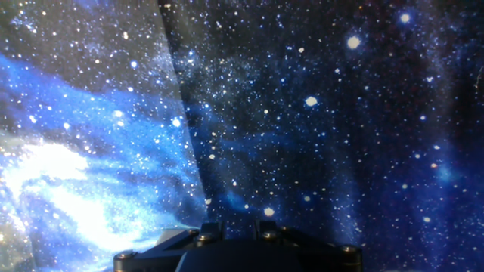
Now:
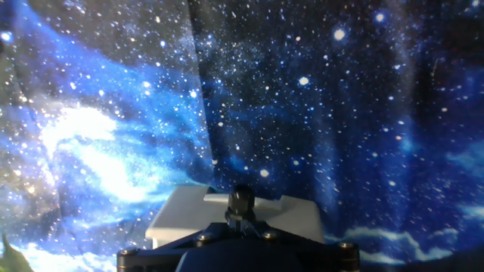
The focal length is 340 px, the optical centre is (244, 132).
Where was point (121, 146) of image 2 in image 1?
[96, 186]
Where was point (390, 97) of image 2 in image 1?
[422, 117]
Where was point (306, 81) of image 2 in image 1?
[314, 101]
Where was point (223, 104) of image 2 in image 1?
[213, 133]
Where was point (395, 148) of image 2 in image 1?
[430, 178]
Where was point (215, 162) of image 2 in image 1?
[209, 201]
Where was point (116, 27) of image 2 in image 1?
[76, 47]
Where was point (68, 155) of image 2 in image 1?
[36, 198]
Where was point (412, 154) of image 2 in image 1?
[451, 184]
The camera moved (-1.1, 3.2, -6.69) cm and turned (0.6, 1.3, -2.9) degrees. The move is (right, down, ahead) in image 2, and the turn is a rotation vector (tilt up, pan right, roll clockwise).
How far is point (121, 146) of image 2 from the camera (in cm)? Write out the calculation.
In image 1: (96, 186)
Lens distortion: small
With the camera's turn undone = (96, 186) rotated by (-0.6, -1.3, 2.9) degrees = (84, 182)
Shift in x = 84 - 121 = -37 px
Pixels from centre = 84 - 244 = -160 px
Depth = (focal length · move right - pixels from centre · move ahead) / shift = (340 · (-1.1) - (-160) · (-6.69)) / (-37) = (-374 - 1070.4) / (-37) = -1444.4 / (-37) = 39.0 cm
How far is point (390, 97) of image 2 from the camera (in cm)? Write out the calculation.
In image 1: (422, 117)
Lens distortion: small
With the camera's turn undone = (422, 117) rotated by (-0.6, -1.3, 2.9) degrees = (413, 129)
Shift in y = 129 - 97 = 32 px
Pixels from centre = 129 - 132 = -3 px
Depth = (focal length · move down - pixels from centre · move ahead) / shift = (340 · 3.2 - (-3) · (-6.69)) / 32 = (1088 - 20.07) / 32 = 1067.93 / 32 = 33.4 cm
